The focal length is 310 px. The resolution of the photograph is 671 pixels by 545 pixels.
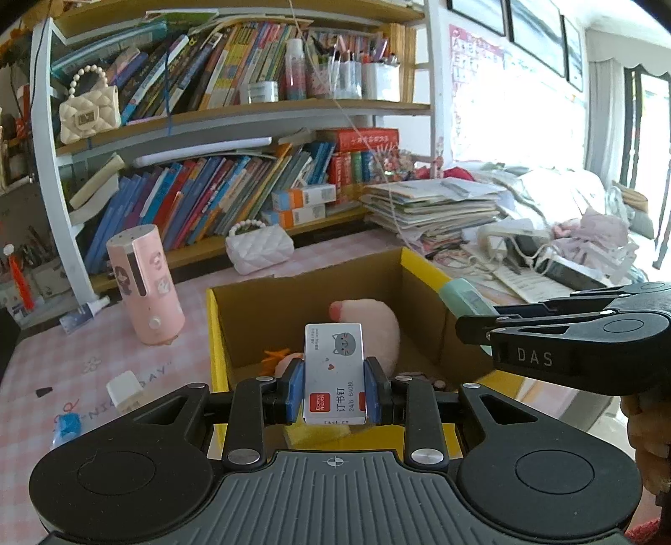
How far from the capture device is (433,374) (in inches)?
13.81

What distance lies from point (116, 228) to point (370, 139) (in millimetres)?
701

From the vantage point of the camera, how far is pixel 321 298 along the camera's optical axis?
366 millimetres

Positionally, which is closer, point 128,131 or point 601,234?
point 128,131

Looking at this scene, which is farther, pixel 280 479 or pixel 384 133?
pixel 384 133

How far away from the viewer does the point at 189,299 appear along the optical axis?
0.532m

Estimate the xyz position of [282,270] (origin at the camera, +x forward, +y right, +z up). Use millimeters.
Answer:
(614, -108, 38)

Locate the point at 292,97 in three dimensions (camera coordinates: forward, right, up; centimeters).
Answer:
(61.3, -10.1, 43.8)

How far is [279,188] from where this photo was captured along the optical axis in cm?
72.3

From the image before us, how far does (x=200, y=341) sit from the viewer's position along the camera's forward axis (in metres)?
0.427

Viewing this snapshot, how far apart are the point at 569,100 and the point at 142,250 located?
122.27 inches

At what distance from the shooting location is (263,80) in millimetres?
587

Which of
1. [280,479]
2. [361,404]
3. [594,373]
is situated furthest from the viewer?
[361,404]

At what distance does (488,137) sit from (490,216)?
102.8 centimetres

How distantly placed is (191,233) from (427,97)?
0.776 m

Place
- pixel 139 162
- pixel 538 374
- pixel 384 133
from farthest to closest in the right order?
pixel 384 133, pixel 139 162, pixel 538 374

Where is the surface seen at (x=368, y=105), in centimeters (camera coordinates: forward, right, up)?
(66.5, 7.5, 44.7)

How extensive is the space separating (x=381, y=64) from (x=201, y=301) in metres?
0.667

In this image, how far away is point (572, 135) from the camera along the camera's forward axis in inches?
78.27

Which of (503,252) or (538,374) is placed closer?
(538,374)

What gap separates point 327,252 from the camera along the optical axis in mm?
683

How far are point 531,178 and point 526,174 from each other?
2.10 inches

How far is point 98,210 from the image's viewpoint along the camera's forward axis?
47.6 centimetres
